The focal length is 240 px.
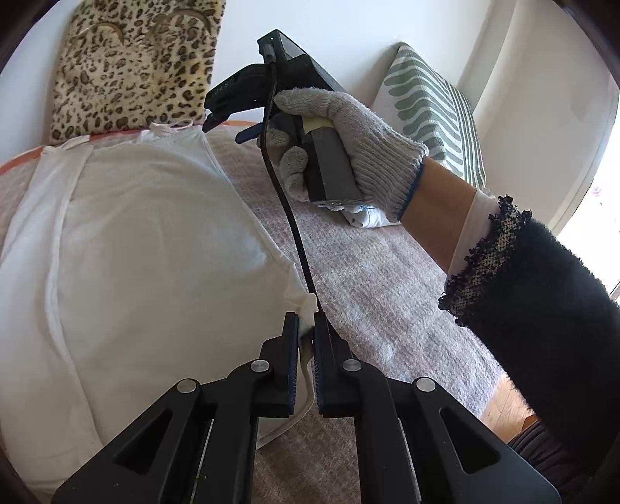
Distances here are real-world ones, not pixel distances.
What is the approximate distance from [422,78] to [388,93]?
134 millimetres

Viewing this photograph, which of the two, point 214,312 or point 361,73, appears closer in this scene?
point 214,312

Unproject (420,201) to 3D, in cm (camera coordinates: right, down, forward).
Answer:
(8.1, -3.9, 14.9)

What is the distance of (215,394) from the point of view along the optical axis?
6.5 cm

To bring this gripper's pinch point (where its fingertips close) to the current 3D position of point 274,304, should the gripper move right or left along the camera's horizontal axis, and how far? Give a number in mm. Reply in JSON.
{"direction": "left", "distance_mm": 21}

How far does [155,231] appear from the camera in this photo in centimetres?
17.2

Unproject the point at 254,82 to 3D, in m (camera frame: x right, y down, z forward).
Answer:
(-0.045, -0.155, 0.166)

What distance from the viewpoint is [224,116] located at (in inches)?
8.69

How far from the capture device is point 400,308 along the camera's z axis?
19.5 centimetres

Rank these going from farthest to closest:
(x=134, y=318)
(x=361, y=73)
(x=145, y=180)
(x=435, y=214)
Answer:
1. (x=361, y=73)
2. (x=145, y=180)
3. (x=435, y=214)
4. (x=134, y=318)

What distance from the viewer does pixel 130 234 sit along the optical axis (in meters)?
0.158

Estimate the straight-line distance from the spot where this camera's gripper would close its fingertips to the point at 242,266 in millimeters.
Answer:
73

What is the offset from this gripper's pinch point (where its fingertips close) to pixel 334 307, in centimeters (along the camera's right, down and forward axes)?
(2.2, 0.3, 4.6)

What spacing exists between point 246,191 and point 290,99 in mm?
119

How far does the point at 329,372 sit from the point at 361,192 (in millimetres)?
131

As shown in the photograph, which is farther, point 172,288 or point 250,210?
point 250,210

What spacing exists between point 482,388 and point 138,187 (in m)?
0.404

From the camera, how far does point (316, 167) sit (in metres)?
0.169

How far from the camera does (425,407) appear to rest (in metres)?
0.053

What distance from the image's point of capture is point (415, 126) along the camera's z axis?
582 millimetres

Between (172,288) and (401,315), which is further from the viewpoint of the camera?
(401,315)

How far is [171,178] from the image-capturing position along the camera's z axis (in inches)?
9.08

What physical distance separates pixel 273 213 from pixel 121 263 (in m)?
0.153

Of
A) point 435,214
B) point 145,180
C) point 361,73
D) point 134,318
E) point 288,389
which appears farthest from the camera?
point 361,73

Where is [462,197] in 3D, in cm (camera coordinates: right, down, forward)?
(10.5, -4.0, 12.9)

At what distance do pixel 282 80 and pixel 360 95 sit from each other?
25.24 inches

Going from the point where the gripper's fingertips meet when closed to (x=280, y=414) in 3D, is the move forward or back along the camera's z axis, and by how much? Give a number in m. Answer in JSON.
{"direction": "back", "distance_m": 0.066}
